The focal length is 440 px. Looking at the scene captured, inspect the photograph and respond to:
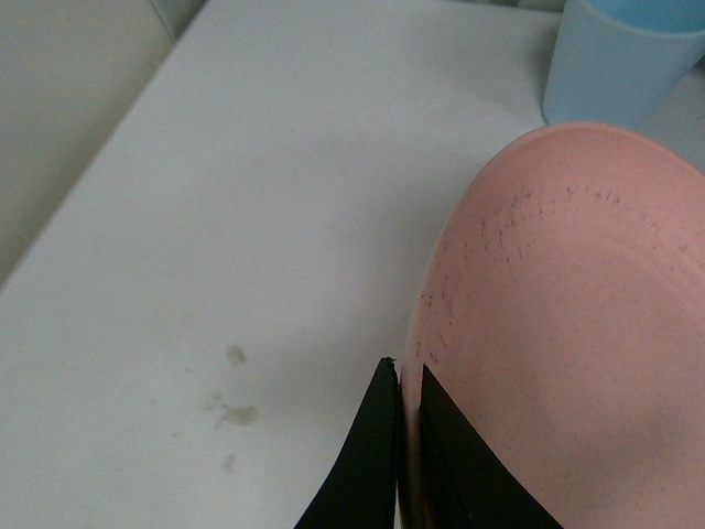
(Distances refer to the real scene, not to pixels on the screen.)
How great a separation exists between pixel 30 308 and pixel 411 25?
33.3 cm

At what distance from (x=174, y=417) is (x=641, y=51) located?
11.35 inches

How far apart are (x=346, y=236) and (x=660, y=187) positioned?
0.507 feet

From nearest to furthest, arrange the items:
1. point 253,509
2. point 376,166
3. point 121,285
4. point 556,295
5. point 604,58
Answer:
point 556,295 < point 253,509 < point 604,58 < point 121,285 < point 376,166

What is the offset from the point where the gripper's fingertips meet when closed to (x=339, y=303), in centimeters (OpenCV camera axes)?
(-1.6, -0.3, 14.0)

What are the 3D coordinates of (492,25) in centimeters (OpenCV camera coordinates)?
(10.9, -19.0, 33.8)

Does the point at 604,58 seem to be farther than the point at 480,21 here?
No

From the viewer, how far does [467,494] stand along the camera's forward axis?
0.208 feet

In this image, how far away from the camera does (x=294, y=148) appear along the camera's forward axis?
11.69 inches

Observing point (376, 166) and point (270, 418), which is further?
point (376, 166)

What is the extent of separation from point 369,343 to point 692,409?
0.442 ft

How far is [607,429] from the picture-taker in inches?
5.28

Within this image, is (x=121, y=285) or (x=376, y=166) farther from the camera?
(x=376, y=166)

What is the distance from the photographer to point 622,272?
6.39 inches

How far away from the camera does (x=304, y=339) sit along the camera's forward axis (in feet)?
0.77

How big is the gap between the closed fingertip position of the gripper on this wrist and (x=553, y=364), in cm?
6.3

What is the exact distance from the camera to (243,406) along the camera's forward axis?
0.719 feet

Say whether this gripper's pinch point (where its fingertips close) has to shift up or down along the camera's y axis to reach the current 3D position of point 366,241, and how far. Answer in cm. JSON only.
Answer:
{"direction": "up", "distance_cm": 3.8}

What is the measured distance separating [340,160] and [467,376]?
19.9 centimetres

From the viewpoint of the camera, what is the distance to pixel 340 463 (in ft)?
0.23

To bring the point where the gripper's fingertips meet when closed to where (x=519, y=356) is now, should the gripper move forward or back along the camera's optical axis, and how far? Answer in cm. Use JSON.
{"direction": "forward", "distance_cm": 2.9}

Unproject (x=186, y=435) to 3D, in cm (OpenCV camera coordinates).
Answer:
(-8.1, 8.1, 21.4)

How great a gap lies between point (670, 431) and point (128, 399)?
23.5cm

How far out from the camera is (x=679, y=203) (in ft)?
0.56

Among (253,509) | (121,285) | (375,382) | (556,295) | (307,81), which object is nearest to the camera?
(375,382)

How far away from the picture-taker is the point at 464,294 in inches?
5.06

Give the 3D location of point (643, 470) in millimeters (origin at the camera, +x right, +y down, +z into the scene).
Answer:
(90, 62, 135)
